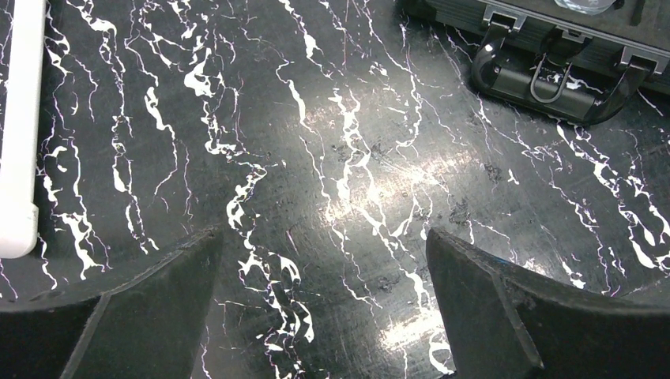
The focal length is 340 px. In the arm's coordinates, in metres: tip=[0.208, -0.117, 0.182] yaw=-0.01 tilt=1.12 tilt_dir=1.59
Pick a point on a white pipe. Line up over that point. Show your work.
White pipe: at (24, 80)
Going straight down, the gripper lands at: (334, 256)
Error right in the image ≈ -0.317 m
Error up in the image ≈ 0.174 m
Image right, in the arm's axes = (cos(yaw), sin(yaw)) = (cos(-0.01), sin(-0.01)) = (1.000, -0.010)
Image up, in the arm's axes = (-sin(yaw), cos(yaw)) = (0.010, 1.000)
Move = error right * image right + error up * image up = -0.317 * (1.000, -0.010) + 0.174 * (0.010, 1.000) = (-0.315, 0.177) m
New position = tip + move = (0.208, -0.117) + (-0.315, 0.177) = (-0.107, 0.060) m
Distance to move = sqrt((-0.315)^2 + 0.177^2) = 0.361 m
Lined up already (within 0.02 m)? 0.361 >= 0.02, so no
